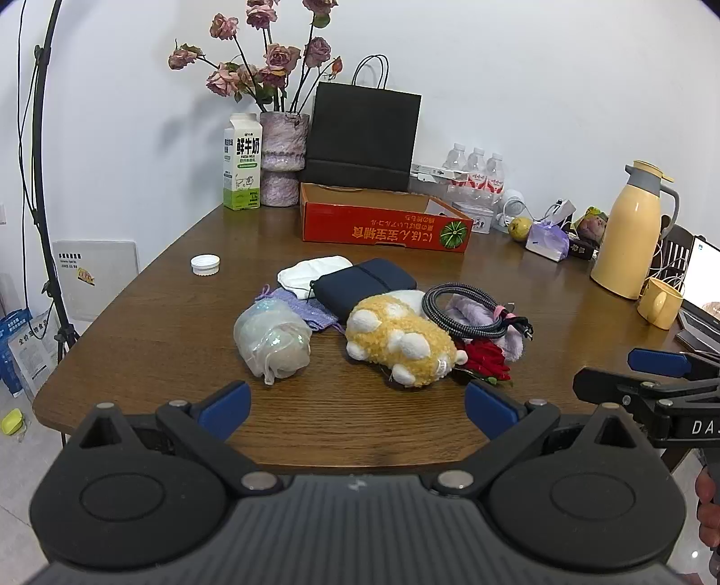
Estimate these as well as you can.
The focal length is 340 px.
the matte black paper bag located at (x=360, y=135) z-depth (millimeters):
753
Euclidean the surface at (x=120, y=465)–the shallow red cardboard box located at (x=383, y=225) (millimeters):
588
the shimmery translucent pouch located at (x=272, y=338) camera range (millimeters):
249
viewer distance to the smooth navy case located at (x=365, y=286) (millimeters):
386
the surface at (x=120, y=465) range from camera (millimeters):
53
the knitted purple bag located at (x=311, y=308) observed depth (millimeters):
376
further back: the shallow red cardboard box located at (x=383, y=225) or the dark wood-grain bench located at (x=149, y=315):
shallow red cardboard box
